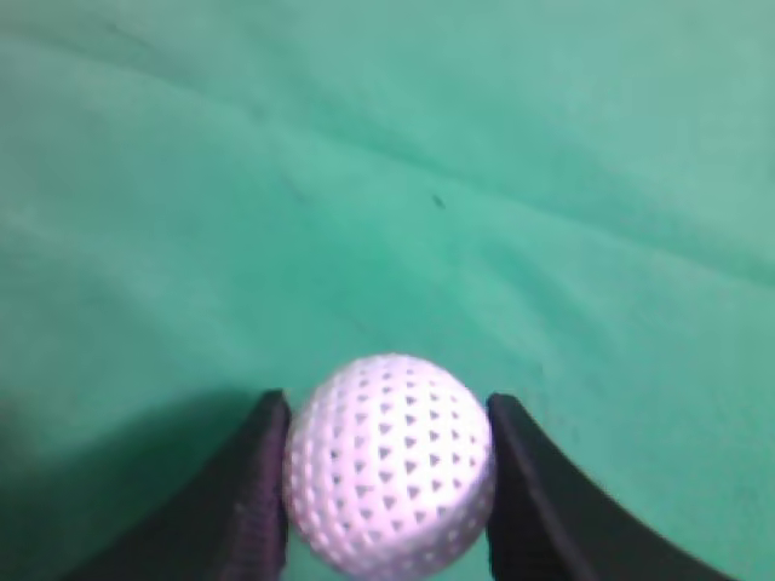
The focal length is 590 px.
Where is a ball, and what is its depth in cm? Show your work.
Position in the image: (390, 460)
Edges: (286, 467), (493, 467)
Size in pixels = 493 - 286 = 207 px
Physical size ≈ 3.5 cm
Distance = focal length · physical size / size in pixels = 590 · 3.5 / 207 = 10.0 cm
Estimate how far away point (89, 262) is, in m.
0.184
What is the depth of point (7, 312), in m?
0.185
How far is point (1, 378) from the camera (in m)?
0.188
